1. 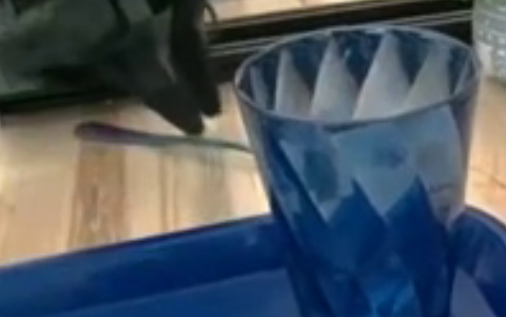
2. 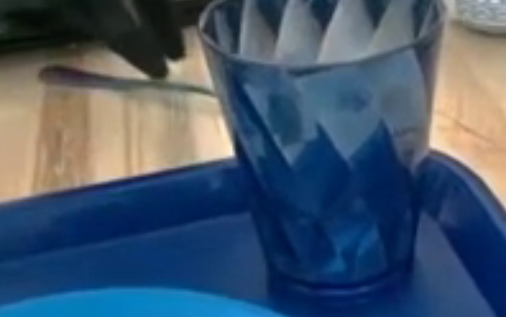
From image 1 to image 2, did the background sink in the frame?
no
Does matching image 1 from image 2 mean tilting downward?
no
